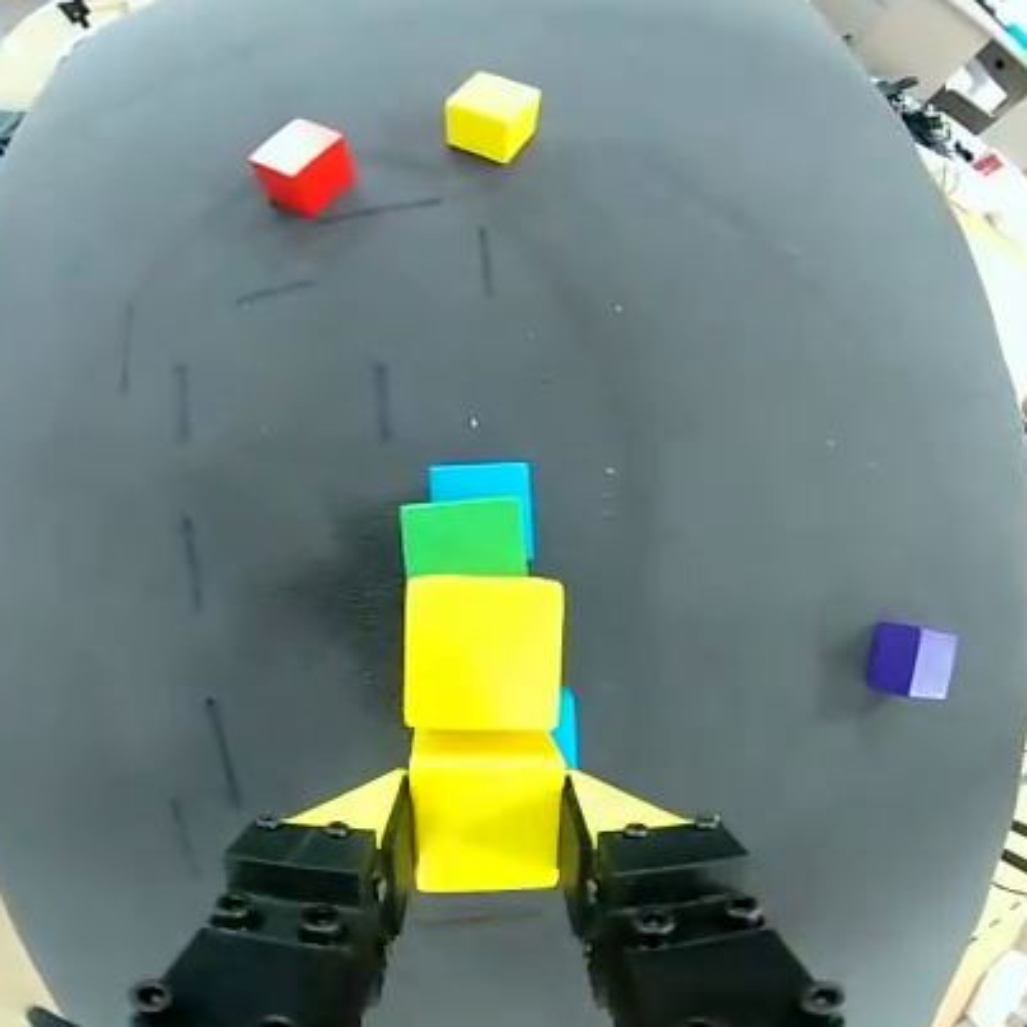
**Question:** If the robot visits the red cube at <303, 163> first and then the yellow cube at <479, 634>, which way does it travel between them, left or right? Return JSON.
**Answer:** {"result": "right"}

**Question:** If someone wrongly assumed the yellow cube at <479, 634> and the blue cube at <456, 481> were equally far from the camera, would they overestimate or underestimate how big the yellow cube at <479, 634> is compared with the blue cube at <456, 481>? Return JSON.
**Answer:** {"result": "overestimate"}

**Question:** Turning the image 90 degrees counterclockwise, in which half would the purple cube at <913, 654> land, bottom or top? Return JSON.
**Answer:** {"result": "top"}

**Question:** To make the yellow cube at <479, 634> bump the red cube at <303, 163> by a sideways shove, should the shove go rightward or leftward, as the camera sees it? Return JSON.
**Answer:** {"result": "leftward"}

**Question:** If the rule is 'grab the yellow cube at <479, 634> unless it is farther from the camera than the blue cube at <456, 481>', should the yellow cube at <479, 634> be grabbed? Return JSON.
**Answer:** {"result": "yes"}

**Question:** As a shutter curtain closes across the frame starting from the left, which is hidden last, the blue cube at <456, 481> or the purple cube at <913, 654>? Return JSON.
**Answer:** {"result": "the purple cube"}

